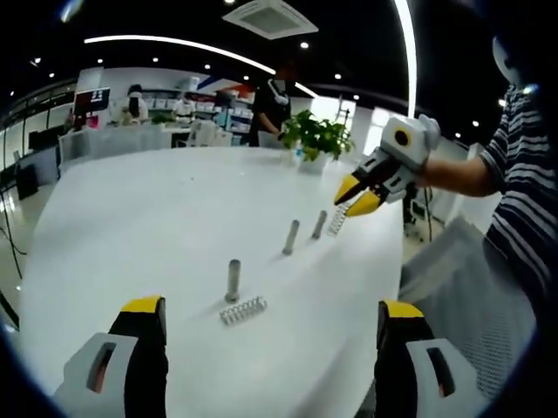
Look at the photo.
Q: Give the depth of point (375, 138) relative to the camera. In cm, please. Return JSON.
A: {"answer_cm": 404.9}
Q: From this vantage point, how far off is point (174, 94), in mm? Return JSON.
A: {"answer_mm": 3400}
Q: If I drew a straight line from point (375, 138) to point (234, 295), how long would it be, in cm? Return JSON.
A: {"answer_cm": 513.7}
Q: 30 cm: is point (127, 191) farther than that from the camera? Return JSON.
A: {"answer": true}
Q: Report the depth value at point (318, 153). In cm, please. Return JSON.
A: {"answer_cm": 87.9}
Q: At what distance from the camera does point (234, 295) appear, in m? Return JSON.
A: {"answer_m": 0.192}
